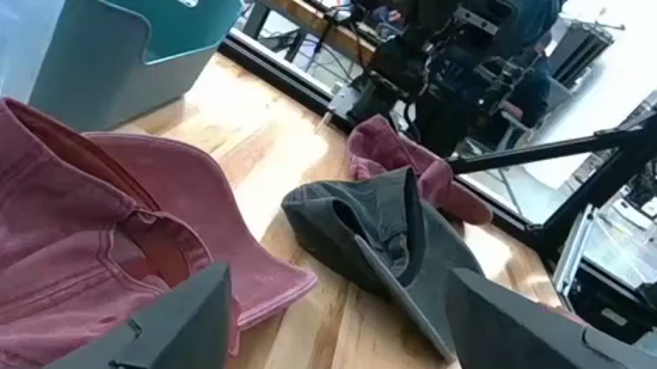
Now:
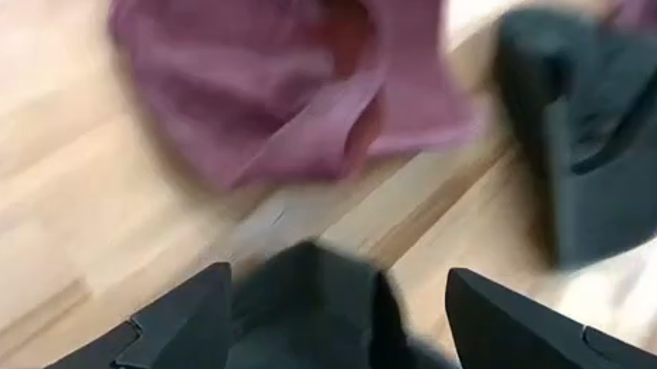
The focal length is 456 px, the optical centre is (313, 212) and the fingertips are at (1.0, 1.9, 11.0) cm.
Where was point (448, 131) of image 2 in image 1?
[294, 286]
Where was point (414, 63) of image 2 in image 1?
[240, 256]
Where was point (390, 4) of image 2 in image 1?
[195, 223]
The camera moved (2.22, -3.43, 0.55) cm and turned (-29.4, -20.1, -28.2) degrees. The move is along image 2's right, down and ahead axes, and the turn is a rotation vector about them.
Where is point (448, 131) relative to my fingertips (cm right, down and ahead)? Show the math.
In image 1: (294, 286)
Lens distortion: small
Without the rotation = (294, 286) rotated by (29.4, 20.1, 28.2) degrees = (484, 73)
Parallax in y = 73 − 131 = -58 px
Pixels from centre = 73 − 212 = -139 px
Depth = (focal length × move down − pixels from centre × move ahead) / parallax = (456 × (-3.43) − (-139) × 0.55) / (-58) = (-1564.08 − (-76.45)) / (-58) = -1487.63 / (-58) = 25.6 cm
Right of the camera = (x − centre x) × depth / focal length = (448 − 313) × 25.6 / 456 = 7.6 cm
Down from the camera = (y − centre y) × depth / focal length = (131 − 212) × 25.6 / 456 = -4.5 cm
From the fingertips = (right, down, depth) − fingertips = (7.6, -4.5, 25.6) − (1.0, 1.9, 11.0) = (6.6, -6.4, 14.6) cm
Would closing now pinch that exact spot? no
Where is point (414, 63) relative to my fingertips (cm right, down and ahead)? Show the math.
In image 1: (240, 256)
Lens distortion: small
Without the rotation = (240, 256) rotated by (29.4, 20.1, 28.2) degrees = (449, 14)
Parallax in y = 14 − 63 = -49 px
Pixels from centre = 14 − 212 = -198 px
Depth = (focal length × move down − pixels from centre × move ahead) / parallax = (456 × (-3.43) − (-198) × 0.55) / (-49) = (-1564.08 − (-108.9)) / (-49) = -1455.18 / (-49) = 29.7 cm
Right of the camera = (x − centre x) × depth / focal length = (414 − 313) × 29.7 / 456 = 6.6 cm
Down from the camera = (y − centre y) × depth / focal length = (63 − 212) × 29.7 / 456 = -9.7 cm
From the fingertips = (right, down, depth) − fingertips = (6.6, -9.7, 29.7) − (1.0, 1.9, 11.0) = (5.6, -11.6, 18.7) cm
Would closing now pinch that exact spot? no
